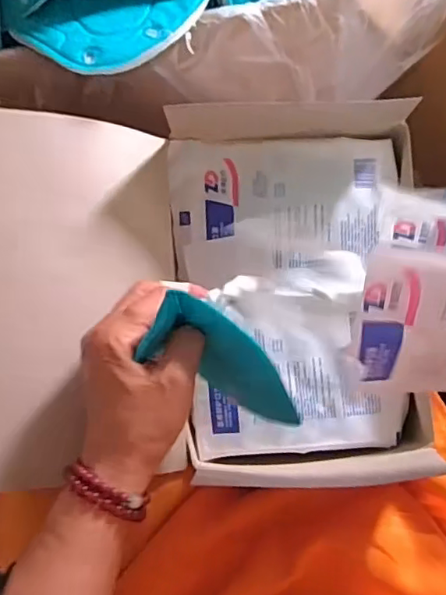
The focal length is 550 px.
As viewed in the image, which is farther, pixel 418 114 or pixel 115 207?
pixel 418 114

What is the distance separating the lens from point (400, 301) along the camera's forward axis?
27.0cm

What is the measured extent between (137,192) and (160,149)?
0.044m

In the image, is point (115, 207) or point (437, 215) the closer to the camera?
point (437, 215)

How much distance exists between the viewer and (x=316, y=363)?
45.1cm

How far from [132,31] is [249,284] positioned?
214mm

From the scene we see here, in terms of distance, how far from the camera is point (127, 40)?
1.372ft

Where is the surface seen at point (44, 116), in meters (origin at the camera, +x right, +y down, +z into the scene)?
(-0.122, -0.122, 0.403)

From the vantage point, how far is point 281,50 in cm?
44.9

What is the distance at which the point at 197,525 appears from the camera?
399mm

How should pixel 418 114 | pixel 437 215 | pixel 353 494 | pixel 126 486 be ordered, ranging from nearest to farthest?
1. pixel 437 215
2. pixel 126 486
3. pixel 353 494
4. pixel 418 114

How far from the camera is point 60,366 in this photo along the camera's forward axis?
15.32 inches

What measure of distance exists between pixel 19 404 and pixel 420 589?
1.029ft

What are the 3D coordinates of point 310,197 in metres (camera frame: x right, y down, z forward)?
(0.072, -0.079, 0.457)

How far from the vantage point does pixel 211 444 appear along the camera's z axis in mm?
451

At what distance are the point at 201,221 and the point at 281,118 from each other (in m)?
0.102

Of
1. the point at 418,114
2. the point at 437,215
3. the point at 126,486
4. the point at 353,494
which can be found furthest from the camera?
the point at 418,114

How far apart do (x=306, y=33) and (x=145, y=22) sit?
120 millimetres

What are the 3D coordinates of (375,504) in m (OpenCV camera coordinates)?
(0.119, 0.161, 0.405)

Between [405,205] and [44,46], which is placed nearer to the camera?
[405,205]

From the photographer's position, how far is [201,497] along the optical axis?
1.354 ft

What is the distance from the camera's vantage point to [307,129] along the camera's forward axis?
0.456 m

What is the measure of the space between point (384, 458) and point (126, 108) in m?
0.353
